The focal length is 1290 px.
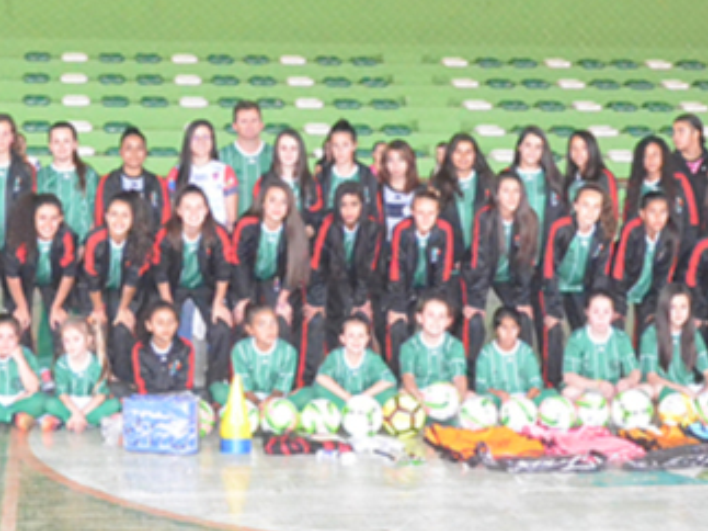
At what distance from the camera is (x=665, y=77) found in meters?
21.9

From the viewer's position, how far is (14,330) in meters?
7.20

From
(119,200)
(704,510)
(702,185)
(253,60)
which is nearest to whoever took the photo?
(704,510)

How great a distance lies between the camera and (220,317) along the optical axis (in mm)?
8322

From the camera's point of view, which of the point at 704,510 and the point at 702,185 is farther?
the point at 702,185

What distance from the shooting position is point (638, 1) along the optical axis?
22115 millimetres

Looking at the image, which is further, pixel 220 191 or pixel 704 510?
pixel 220 191

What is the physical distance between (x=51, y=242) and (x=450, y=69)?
13962 millimetres

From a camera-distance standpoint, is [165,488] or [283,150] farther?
[283,150]

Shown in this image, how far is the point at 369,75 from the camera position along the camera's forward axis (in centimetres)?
2082

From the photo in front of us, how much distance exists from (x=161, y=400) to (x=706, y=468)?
277 cm

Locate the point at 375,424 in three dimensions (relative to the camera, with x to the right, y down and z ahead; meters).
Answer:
(0.10, 0.88, 7.25)

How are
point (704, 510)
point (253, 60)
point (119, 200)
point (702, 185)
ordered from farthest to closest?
point (253, 60)
point (702, 185)
point (119, 200)
point (704, 510)

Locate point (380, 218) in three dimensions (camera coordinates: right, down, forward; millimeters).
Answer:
(154, -313, 8594)

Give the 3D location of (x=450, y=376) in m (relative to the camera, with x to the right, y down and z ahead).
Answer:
(0.56, 0.67, 8.01)

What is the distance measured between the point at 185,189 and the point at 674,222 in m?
3.29

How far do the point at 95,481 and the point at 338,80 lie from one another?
15.1 metres

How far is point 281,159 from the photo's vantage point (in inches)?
347

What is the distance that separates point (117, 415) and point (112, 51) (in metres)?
14.3

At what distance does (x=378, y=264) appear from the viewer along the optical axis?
28.2 feet

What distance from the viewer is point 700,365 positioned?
29.4ft

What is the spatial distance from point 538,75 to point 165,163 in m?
6.86

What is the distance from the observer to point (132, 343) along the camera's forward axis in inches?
326
